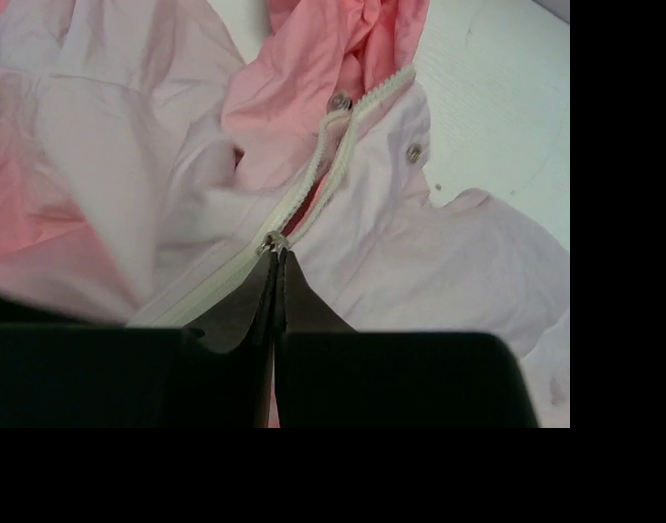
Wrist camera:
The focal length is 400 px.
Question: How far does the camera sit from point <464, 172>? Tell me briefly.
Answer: Approximately 376 millimeters.

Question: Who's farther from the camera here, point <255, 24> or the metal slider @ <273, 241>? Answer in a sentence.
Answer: It would be point <255, 24>.

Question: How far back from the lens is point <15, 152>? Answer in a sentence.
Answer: Point <15, 152> sits about 286 millimeters away.

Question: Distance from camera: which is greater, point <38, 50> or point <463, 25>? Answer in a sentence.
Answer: It's point <463, 25>.

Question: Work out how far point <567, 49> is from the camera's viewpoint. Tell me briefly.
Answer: Close to 389 millimeters.

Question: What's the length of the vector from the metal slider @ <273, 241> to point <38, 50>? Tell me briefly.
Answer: 261 millimeters

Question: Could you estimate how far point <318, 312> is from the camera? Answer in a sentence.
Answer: That's 88 millimeters.

